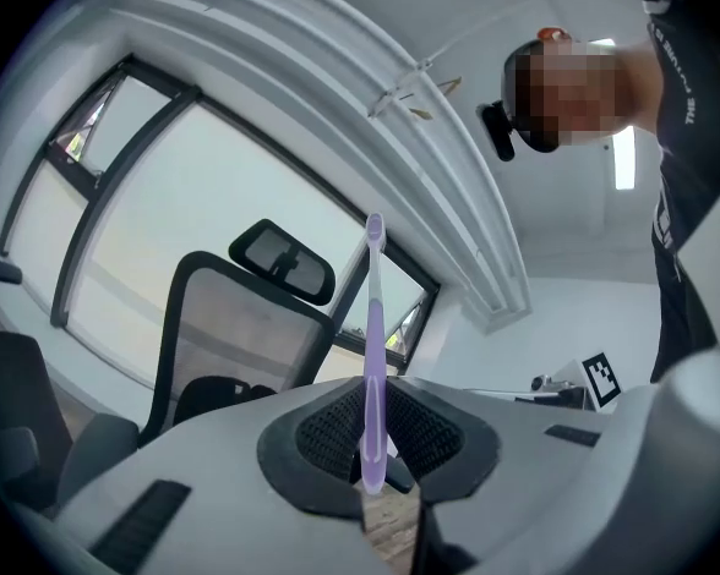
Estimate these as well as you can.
the spot at pixel [438, 277] or the spot at pixel [213, 175] nearer to camera

spot at pixel [213, 175]

Does the toothbrush or the spot at pixel [283, 263] sit farther from the camera?

spot at pixel [283, 263]

Depth-wise, which is further back, the spot at pixel [262, 306] or the spot at pixel [289, 144]?

spot at pixel [289, 144]

